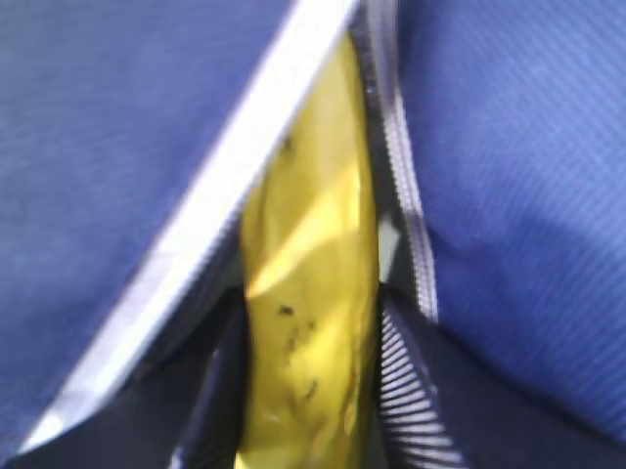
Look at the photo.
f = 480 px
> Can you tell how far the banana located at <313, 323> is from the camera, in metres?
0.093 metres
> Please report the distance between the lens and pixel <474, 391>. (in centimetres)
7.4 centimetres
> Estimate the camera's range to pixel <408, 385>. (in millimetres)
83 millimetres
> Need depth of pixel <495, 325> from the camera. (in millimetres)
81 millimetres
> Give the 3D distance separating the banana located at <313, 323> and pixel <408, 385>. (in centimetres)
2.1 centimetres
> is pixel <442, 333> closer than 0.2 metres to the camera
yes
